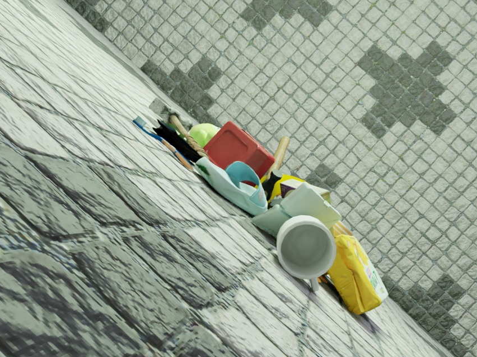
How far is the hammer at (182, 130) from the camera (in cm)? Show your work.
Edges: (152, 101), (209, 157)
Physical size across the line of sight ≈ 19.3 cm
Size in pixels = sqrt((209 - 152)^2 + (157 - 101)^2) = 80 px
Focal length ≈ 510 px
Distance from the camera = focal length * physical size / size in pixels = 510 * 19.3 / 80 = 123.0 cm
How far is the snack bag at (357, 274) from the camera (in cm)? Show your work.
Edges: (334, 236), (376, 307)
Physical size across the line of sight ≈ 17.2 cm
Size in pixels = sqrt((376 - 334)^2 + (307 - 236)^2) = 82 px
Distance from the camera = focal length * physical size / size in pixels = 510 * 17.2 / 82 = 107.0 cm
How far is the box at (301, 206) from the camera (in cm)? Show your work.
Edges: (267, 233), (321, 195)
Physical size across the line of sight ≈ 13.2 cm
Size in pixels = sqrt((321 - 267)^2 + (233 - 195)^2) = 66 px
Distance from the camera = focal length * physical size / size in pixels = 510 * 13.2 / 66 = 102.0 cm
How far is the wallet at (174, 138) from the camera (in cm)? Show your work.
Edges: (157, 120), (201, 156)
Physical size across the line of sight ≈ 11.3 cm
Size in pixels = sqrt((201 - 157)^2 + (156 - 120)^2) = 57 px
Distance from the camera = focal length * physical size / size in pixels = 510 * 11.3 / 57 = 101.1 cm
